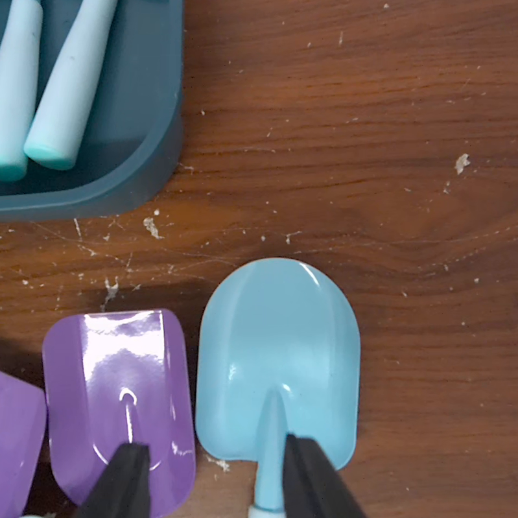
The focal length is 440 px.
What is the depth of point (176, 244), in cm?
23.4
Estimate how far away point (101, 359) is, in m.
0.207
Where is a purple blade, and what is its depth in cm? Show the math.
Location: (113, 358)
Endpoints: (50, 425), (191, 414)
Span in the image = √((191 - 50)² + (425 - 414)²) = 141 px
Physical span ≈ 6.6 cm
Depth = focal length × physical span / span in the image = 440 × 6.6 / 141 = 20.6 cm
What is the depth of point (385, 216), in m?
0.224
